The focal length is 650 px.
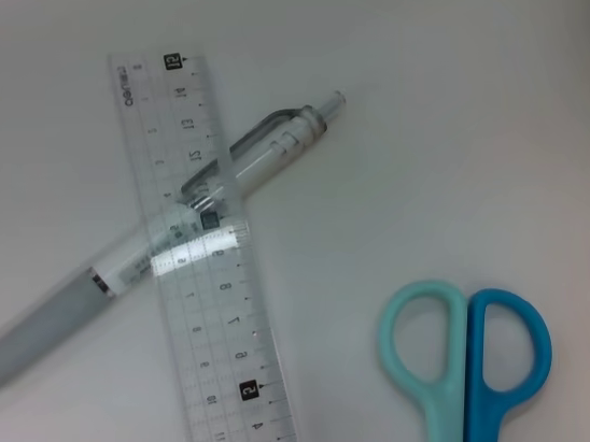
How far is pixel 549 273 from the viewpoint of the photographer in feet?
0.680

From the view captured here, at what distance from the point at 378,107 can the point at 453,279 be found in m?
0.061

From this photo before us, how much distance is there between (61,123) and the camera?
20.3cm

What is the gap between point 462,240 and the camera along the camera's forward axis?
8.15 inches

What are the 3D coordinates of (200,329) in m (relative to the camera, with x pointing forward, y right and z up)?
(0.189, -0.027, -0.032)

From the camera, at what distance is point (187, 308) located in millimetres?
190

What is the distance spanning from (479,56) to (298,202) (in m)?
0.082

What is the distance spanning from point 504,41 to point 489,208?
6.1 centimetres

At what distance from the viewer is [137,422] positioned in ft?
0.603

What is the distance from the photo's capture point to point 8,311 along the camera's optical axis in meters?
0.188

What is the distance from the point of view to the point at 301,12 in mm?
221

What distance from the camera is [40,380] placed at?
0.184 m

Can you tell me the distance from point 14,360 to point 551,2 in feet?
0.688

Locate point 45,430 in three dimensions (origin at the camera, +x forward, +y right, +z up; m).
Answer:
(0.181, -0.068, -0.058)

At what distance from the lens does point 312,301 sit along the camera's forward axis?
0.649 ft

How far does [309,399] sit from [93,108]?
111mm

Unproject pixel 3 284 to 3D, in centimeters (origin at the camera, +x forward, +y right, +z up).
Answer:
(18.9, -8.4, -1.8)

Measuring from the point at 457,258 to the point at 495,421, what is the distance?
0.161 ft
